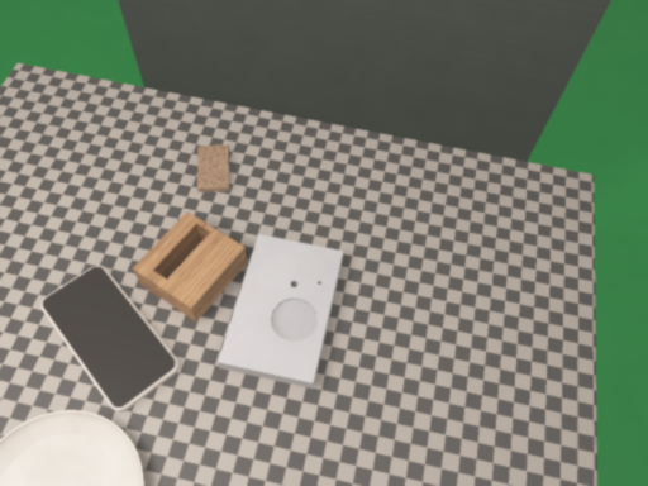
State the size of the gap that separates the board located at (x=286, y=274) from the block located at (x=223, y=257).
0.006 m
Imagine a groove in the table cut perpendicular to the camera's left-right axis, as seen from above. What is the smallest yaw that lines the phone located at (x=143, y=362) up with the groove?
45°
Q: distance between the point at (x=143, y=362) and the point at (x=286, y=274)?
0.159 m
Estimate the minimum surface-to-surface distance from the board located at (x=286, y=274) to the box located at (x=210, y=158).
0.075 m
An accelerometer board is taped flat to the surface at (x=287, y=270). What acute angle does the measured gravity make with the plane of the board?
90°
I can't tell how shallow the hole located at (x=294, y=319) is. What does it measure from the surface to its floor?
0.005 m
